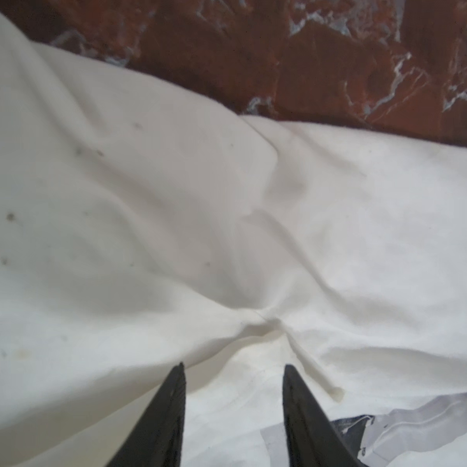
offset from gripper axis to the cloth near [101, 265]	left: 5.4cm, then up: 2.7cm
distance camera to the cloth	10.9cm
